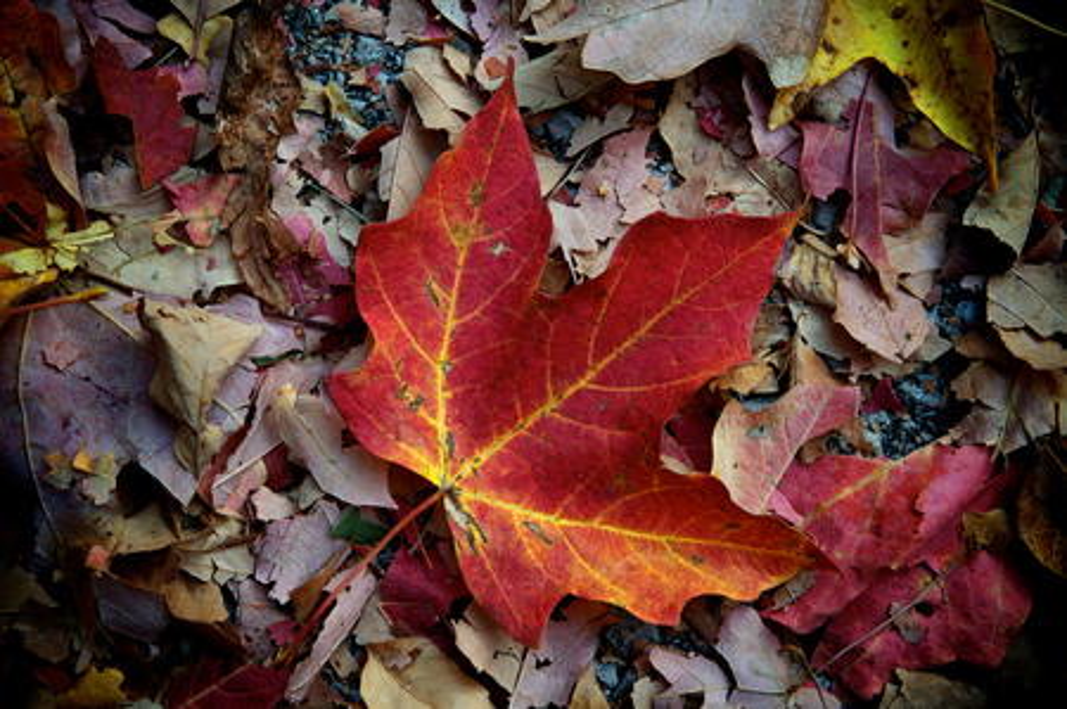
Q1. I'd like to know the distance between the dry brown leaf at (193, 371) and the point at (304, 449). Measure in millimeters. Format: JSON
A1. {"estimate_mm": 26}

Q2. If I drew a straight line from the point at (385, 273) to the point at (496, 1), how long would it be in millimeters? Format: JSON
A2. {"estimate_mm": 75}

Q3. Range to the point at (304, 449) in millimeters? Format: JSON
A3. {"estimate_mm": 156}

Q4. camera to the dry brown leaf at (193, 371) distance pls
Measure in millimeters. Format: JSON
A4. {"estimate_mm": 147}

